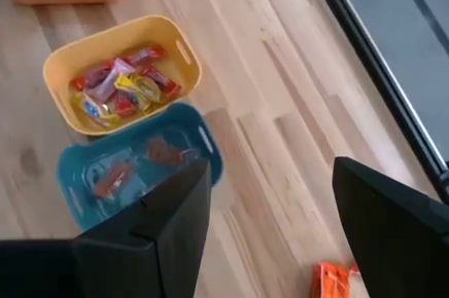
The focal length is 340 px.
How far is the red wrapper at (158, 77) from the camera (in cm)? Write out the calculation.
Actual size: about 5.1 cm
Opposite edges: (148, 68), (177, 95)
Apparent size = sqrt((177 - 148)^2 + (95 - 68)^2) = 40 px
Depth = focal length * actual size / apparent size = 340 * 5.1 / 40 = 43.3 cm
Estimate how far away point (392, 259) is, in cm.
7.2
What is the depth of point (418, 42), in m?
1.860
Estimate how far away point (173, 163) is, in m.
0.399
